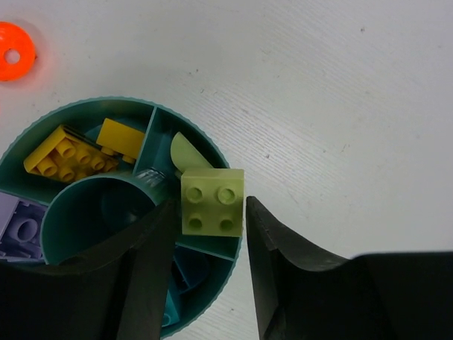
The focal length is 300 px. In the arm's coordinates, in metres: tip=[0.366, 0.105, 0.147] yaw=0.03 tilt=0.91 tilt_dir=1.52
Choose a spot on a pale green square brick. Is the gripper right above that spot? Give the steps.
Pale green square brick: pixel (212, 201)
Where the gripper would land: (211, 204)
Offset right in the image: about 0.000 m
Offset up in the image: about 0.002 m
Image right, in the arm's axes = (cos(yaw), sin(yaw)) = (cos(0.03), sin(0.03)) = (1.000, 0.030)
Image up, in the arm's axes = (-sin(yaw), cos(yaw)) = (-0.030, 1.000)
Move = offset right * image right + offset up * image up = 0.000 * (1.000, 0.030) + 0.002 * (-0.030, 1.000) = (0.000, 0.002) m
New position = tip + move = (0.366, 0.105) + (0.000, 0.002) = (0.366, 0.107) m
Distance to move = sqrt(0.000^2 + 0.002^2) = 0.002 m
Lined up (within 0.02 m)? 0.002 < 0.02, so yes
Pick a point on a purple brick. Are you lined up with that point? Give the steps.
Purple brick: pixel (15, 227)
Where the gripper would land: (211, 204)
Offset right in the image: about -0.102 m
Offset up in the image: about -0.012 m
Image right, in the arm's axes = (cos(yaw), sin(yaw)) = (cos(0.03), sin(0.03)) = (1.000, 0.030)
Image up, in the arm's axes = (-sin(yaw), cos(yaw)) = (-0.030, 1.000)
Move = offset right * image right + offset up * image up = -0.102 * (1.000, 0.030) + (-0.012) * (-0.030, 1.000) = (-0.102, -0.015) m
New position = tip + move = (0.366, 0.105) + (-0.102, -0.015) = (0.264, 0.090) m
Distance to move = sqrt((-0.102)^2 + (-0.015)^2) = 0.103 m
Lined up (within 0.02 m)? 0.103 >= 0.02, so no
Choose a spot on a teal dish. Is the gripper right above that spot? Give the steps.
Teal dish: pixel (123, 104)
Where the gripper would land: (211, 204)
Offset right in the image: about -0.050 m
Offset up in the image: about 0.058 m
Image right, in the arm's axes = (cos(yaw), sin(yaw)) = (cos(0.03), sin(0.03)) = (1.000, 0.030)
Image up, in the arm's axes = (-sin(yaw), cos(yaw)) = (-0.030, 1.000)
Move = offset right * image right + offset up * image up = -0.050 * (1.000, 0.030) + 0.058 * (-0.030, 1.000) = (-0.052, 0.057) m
New position = tip + move = (0.366, 0.105) + (-0.052, 0.057) = (0.314, 0.162) m
Distance to move = sqrt((-0.052)^2 + 0.057^2) = 0.077 m
Lined up (within 0.02 m)? 0.077 >= 0.02, so no
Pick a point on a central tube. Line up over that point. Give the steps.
Central tube: pixel (86, 209)
Where the gripper would land: (211, 204)
Offset right in the image: about -0.075 m
Offset up in the image: about -0.006 m
Image right, in the arm's axes = (cos(yaw), sin(yaw)) = (cos(0.03), sin(0.03)) = (1.000, 0.030)
Image up, in the arm's axes = (-sin(yaw), cos(yaw)) = (-0.030, 1.000)
Move = offset right * image right + offset up * image up = -0.075 * (1.000, 0.030) + (-0.006) * (-0.030, 1.000) = (-0.075, -0.008) m
New position = tip + move = (0.366, 0.105) + (-0.075, -0.008) = (0.291, 0.097) m
Distance to move = sqrt((-0.075)^2 + (-0.008)^2) = 0.075 m
Lined up already (within 0.02 m)? 0.075 >= 0.02, so no
